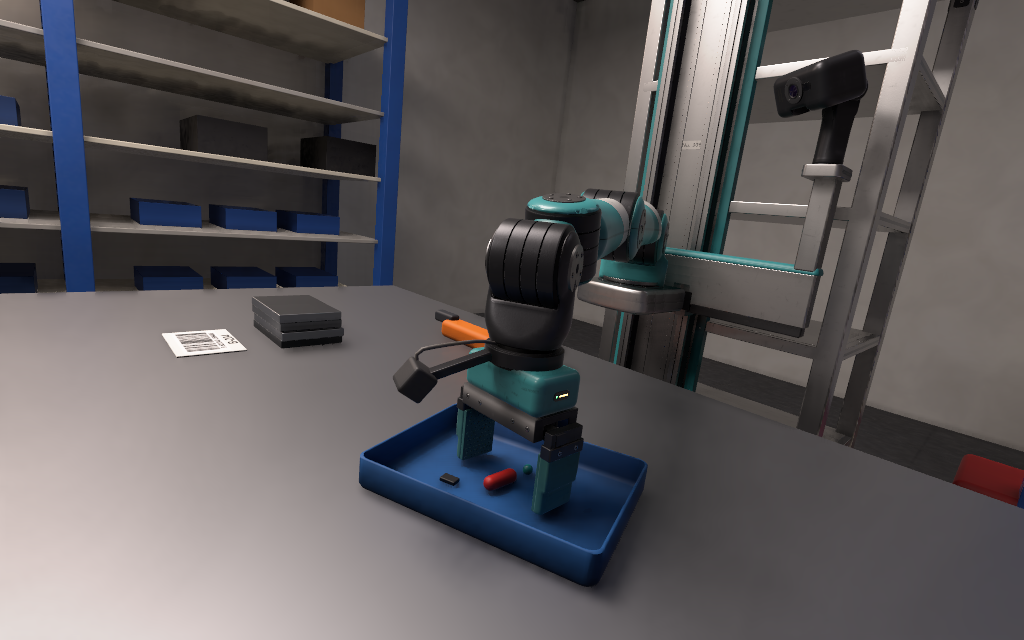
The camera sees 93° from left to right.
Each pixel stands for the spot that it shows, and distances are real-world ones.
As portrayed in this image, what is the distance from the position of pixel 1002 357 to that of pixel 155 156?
544.5 centimetres

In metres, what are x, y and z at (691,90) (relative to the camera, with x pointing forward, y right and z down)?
(1.060, 0.392, -0.501)

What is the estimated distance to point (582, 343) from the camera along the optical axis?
4503 mm

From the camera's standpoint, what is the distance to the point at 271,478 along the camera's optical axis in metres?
0.42

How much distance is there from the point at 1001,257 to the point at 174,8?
5193mm

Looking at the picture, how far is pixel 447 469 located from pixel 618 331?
0.85 meters

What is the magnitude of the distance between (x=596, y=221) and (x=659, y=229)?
48.6cm

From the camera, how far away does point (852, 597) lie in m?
0.35

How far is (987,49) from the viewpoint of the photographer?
9.891 feet

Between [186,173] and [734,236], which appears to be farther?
[734,236]

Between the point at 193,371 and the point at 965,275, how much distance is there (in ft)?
13.84

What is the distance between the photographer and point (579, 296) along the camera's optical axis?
1034 mm

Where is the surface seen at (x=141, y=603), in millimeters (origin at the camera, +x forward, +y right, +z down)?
(286, -218, 167)

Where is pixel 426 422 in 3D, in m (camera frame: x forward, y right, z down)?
(0.503, -0.089, 0.106)

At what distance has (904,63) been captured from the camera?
2.620ft

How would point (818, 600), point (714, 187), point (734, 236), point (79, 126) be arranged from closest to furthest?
point (818, 600) < point (714, 187) < point (79, 126) < point (734, 236)

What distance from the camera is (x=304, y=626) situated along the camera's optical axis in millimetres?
283

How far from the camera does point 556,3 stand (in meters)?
5.08

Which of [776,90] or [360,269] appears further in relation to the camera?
[360,269]

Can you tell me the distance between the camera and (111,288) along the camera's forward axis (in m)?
2.80

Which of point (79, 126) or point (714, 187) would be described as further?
point (79, 126)

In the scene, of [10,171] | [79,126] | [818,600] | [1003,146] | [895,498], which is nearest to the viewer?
[818,600]

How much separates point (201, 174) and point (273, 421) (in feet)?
11.71
